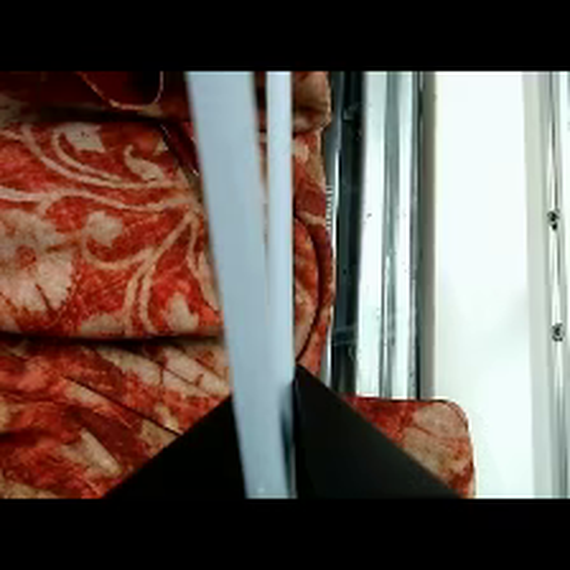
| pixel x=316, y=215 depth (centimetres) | 31.2 |
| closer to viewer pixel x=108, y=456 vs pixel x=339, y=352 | pixel x=108, y=456 |
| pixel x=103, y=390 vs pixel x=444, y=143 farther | pixel x=444, y=143 |
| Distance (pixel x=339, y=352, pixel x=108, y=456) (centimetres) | 15.0 |
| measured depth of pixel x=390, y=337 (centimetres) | 34.2 |
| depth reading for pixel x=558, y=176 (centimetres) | 37.5 |
